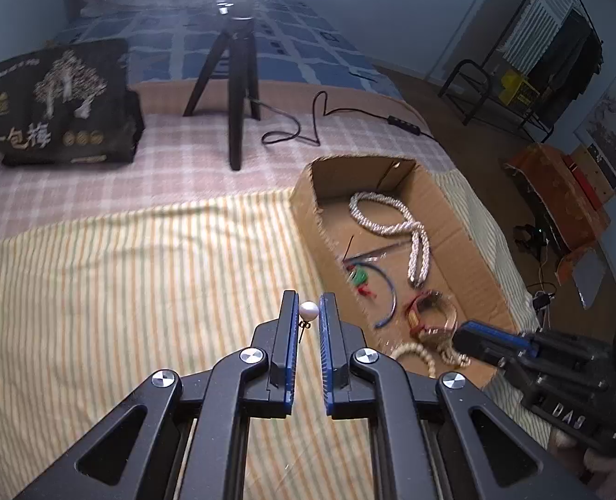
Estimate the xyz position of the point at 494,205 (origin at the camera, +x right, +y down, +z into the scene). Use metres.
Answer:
(0.899, -0.198, 1.152)

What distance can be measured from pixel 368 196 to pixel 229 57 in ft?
0.760

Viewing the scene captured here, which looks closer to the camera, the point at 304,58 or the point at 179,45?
the point at 179,45

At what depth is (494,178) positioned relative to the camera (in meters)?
1.304

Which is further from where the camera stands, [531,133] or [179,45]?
[531,133]

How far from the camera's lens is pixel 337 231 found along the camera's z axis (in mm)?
306

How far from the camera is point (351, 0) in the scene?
1147mm

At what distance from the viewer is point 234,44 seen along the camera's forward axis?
23.2 cm

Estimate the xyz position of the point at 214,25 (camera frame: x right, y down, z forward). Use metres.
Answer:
(-0.265, -0.626, 0.588)

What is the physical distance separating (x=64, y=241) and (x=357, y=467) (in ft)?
1.129

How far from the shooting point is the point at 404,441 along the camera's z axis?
50 millimetres

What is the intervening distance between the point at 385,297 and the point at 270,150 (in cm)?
23.1

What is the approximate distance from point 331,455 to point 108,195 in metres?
0.334

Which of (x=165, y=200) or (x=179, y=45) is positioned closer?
(x=165, y=200)

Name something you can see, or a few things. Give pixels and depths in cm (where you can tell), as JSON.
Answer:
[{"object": "small white pearl earring", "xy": [308, 311], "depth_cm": 11.9}, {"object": "yellow striped cloth", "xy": [121, 288], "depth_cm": 21.2}, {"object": "black printed bag", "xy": [61, 107]}, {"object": "cardboard box", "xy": [306, 218], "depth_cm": 26.3}, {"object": "black tripod", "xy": [232, 89], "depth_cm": 26.8}]

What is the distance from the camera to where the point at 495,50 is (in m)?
1.172

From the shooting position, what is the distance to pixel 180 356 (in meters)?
0.205

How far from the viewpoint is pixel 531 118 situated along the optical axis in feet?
6.659
